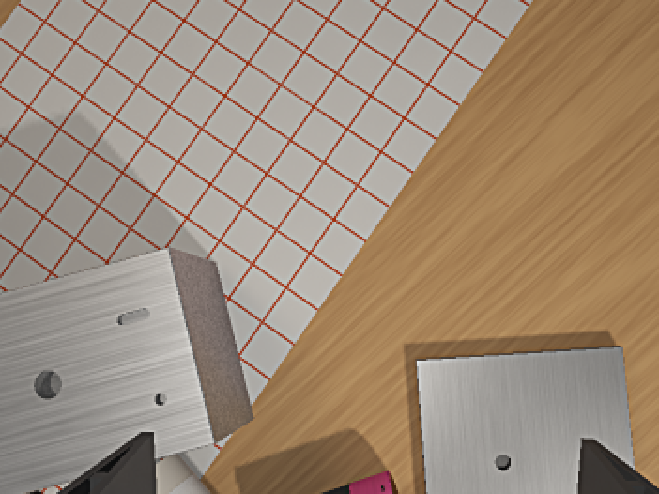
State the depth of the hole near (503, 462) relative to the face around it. 0.3 inches.
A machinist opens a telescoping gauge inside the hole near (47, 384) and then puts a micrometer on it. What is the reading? 0.5 inches.
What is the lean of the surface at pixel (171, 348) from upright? 90°.
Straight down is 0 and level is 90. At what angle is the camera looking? 9°.
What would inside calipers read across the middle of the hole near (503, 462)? 0.3 inches.
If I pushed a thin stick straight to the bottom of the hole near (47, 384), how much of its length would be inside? 0.5 inches.
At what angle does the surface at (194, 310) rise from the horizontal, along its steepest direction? 90°.
